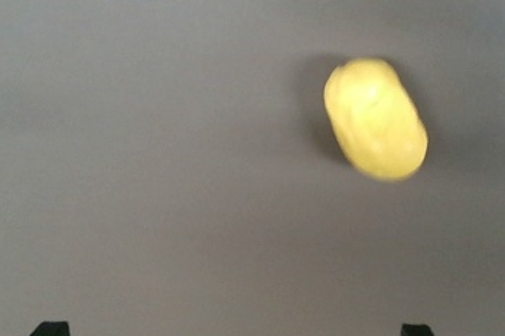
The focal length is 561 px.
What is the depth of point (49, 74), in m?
0.41
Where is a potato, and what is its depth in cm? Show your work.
Location: (378, 116)
Edge pixels: (345, 62), (404, 180)
Size in pixels = √((404 - 345)² + (180 - 62)²) = 132 px
Physical size ≈ 8.8 cm
Distance from the camera = focal length · physical size / size in pixels = 561 · 8.8 / 132 = 37.4 cm
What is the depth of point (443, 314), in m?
0.46
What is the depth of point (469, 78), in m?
0.40
